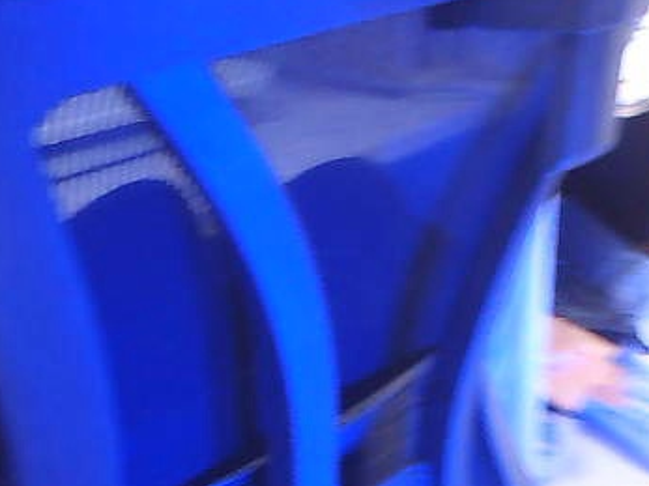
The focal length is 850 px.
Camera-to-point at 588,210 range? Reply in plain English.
About 167 cm from the camera.
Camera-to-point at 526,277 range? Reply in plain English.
About 113 cm from the camera.
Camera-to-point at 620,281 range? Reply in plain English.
About 157 cm from the camera.
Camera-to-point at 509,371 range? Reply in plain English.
About 120 cm from the camera.
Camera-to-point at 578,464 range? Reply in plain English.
About 148 cm from the camera.
